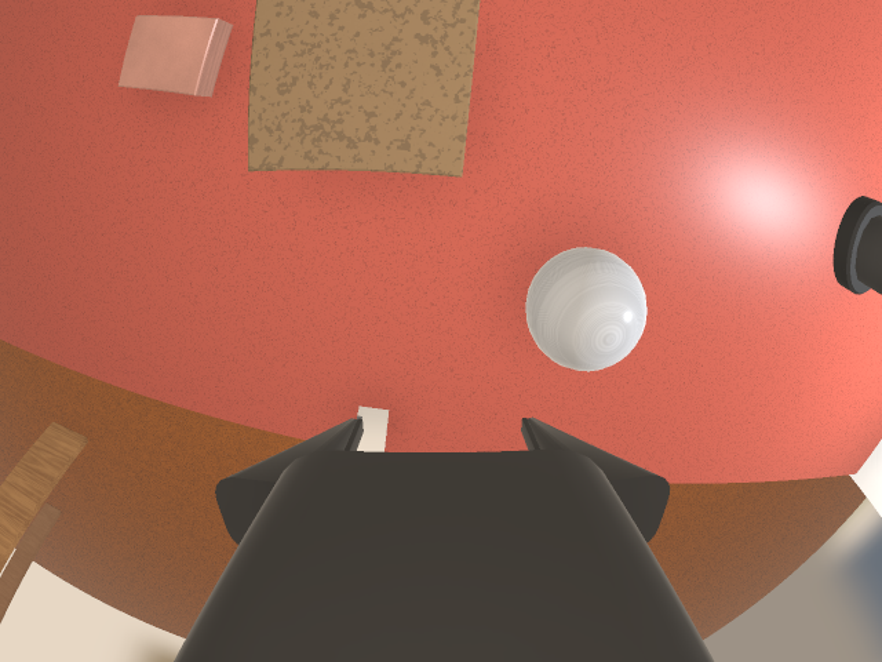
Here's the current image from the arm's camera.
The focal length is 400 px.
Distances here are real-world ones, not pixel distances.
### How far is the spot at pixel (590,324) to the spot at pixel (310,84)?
153 millimetres.

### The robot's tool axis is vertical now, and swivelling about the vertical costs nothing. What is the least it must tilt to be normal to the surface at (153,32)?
0 degrees.

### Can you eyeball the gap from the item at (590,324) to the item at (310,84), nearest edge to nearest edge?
68 millimetres.

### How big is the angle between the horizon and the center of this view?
62 degrees.

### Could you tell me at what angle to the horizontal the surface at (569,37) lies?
0 degrees.

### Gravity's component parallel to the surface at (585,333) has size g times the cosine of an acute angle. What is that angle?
67 degrees.

